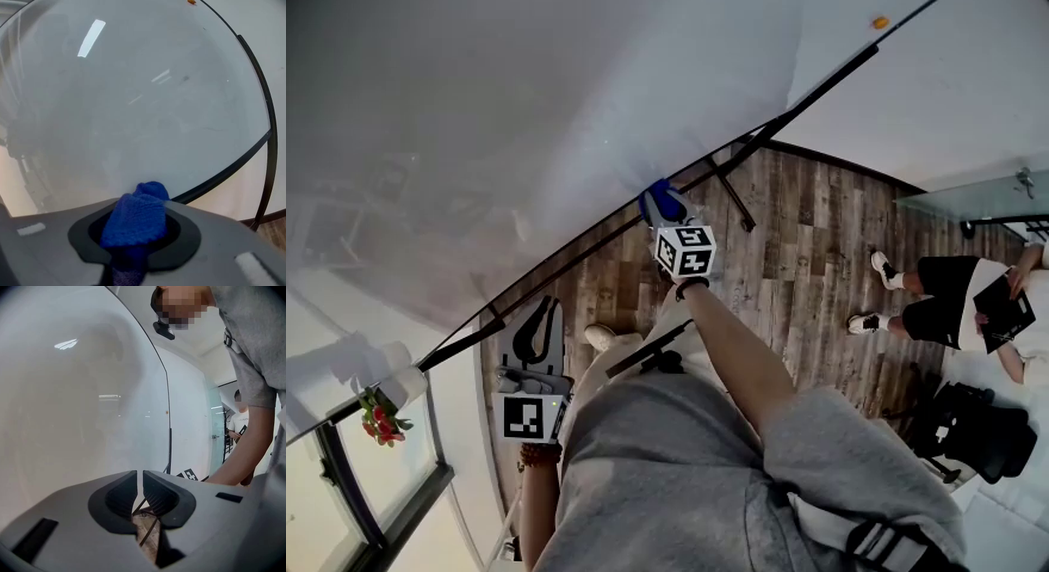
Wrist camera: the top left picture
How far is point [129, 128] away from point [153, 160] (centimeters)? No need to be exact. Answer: About 5cm apart.
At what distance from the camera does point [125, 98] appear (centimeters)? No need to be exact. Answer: Its depth is about 12cm.
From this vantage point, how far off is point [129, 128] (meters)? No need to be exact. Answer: I'd say 0.12m.
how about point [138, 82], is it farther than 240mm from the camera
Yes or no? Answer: No
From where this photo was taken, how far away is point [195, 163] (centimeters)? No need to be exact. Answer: Approximately 14cm.
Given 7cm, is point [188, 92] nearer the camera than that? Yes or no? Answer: No
